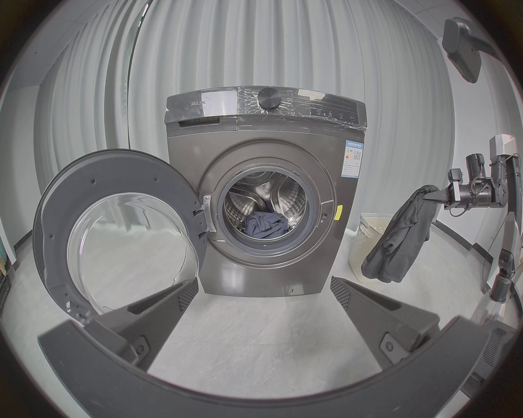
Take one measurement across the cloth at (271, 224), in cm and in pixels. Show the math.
True span ≈ 21.1 cm
Opposite edges: (245, 224), (288, 224)
Apparent span = 288 − 245 = 43 px
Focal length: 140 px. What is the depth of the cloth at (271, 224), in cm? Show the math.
Distance from the camera = focal length × true span ÷ apparent span = 140 × 21.1 ÷ 43 = 68.7 cm
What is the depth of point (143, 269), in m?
0.701
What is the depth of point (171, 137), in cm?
33.9
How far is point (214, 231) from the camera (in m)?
0.479
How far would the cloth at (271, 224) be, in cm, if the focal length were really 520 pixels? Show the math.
Distance from the camera = focal length × true span ÷ apparent span = 520 × 21.1 ÷ 43 = 255.2 cm
